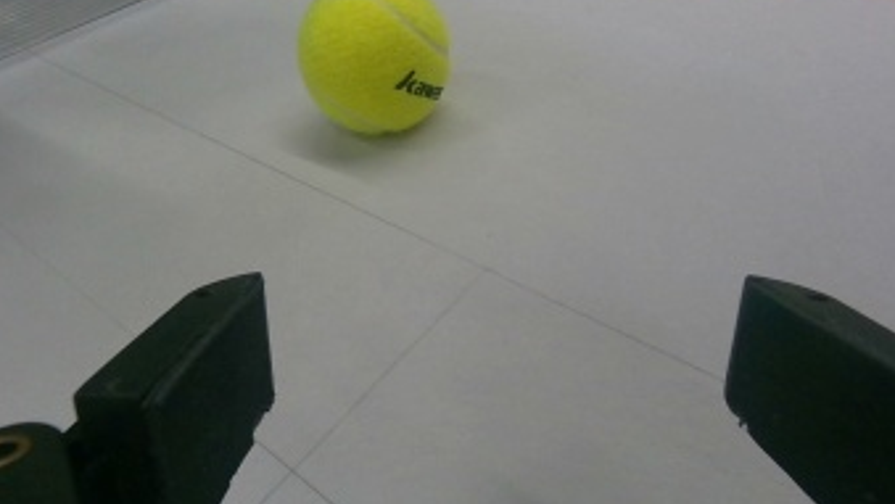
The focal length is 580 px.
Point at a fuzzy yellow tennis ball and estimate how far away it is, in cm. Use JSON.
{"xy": [373, 35], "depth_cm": 22.3}
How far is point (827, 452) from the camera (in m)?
0.078
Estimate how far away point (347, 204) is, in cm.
23.4
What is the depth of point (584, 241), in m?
0.210
